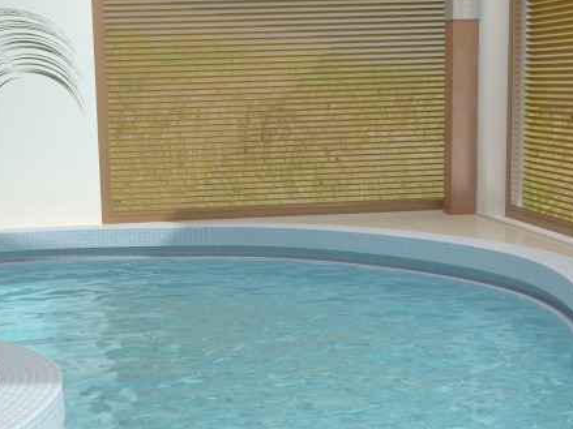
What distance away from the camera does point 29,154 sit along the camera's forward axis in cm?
1295

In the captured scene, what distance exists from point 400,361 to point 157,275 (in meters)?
4.15

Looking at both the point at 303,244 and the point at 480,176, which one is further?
the point at 480,176

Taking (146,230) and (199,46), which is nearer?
(146,230)

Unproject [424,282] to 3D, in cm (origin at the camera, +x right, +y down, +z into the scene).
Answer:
(126, 62, 1066)

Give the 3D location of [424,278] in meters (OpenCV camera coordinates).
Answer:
(1.28, 0.60, 10.86)

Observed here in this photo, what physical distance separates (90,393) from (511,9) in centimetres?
775

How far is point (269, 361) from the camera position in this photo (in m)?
7.73

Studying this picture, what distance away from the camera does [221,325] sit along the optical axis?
8.92 metres

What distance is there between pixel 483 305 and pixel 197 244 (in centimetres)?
385

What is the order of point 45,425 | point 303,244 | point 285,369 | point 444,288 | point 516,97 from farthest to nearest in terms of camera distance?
point 516,97
point 303,244
point 444,288
point 285,369
point 45,425

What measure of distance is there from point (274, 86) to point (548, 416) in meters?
8.02

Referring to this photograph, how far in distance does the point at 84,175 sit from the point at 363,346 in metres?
5.85

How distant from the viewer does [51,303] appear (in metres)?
9.95

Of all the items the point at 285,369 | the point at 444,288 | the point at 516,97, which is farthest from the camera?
the point at 516,97

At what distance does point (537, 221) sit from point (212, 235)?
3.41 meters

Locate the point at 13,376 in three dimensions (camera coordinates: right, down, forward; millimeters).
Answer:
(-1463, 866, 6087)

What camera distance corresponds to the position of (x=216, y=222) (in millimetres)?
13366

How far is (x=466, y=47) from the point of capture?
1335 centimetres

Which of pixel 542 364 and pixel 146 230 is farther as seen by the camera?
pixel 146 230

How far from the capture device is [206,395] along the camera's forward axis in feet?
22.6

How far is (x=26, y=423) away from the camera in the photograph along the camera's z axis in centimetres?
525

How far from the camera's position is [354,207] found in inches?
544
